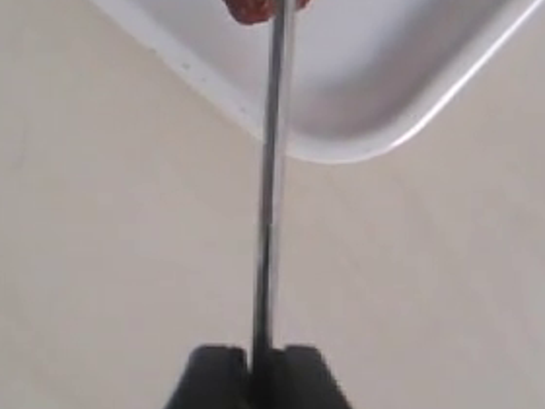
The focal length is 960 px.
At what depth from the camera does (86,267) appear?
264 millimetres

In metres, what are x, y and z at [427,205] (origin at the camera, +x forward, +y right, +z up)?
(0.247, 0.040, 0.000)

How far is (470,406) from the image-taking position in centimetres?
26.3

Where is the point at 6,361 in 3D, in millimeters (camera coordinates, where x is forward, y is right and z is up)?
(276, -76, -45)

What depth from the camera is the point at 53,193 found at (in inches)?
10.15

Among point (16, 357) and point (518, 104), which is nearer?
point (518, 104)

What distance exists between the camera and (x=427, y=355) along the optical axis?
26.0 cm

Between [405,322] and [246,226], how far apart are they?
49 mm

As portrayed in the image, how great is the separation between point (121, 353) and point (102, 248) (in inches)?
1.23

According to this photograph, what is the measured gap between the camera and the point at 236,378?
0.351 feet

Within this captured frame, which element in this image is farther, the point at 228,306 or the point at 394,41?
the point at 228,306

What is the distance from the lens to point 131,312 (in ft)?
0.874

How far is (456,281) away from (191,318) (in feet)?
0.236

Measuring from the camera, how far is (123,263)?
10.32 inches

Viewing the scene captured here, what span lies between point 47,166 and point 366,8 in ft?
0.309

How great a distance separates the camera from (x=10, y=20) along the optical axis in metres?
0.244

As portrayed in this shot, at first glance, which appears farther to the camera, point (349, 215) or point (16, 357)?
point (16, 357)

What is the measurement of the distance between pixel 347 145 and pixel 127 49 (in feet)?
0.201

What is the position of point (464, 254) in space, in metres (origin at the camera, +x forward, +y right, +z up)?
(0.250, 0.049, -0.013)

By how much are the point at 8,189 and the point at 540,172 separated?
0.457 feet

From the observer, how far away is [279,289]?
0.850 feet
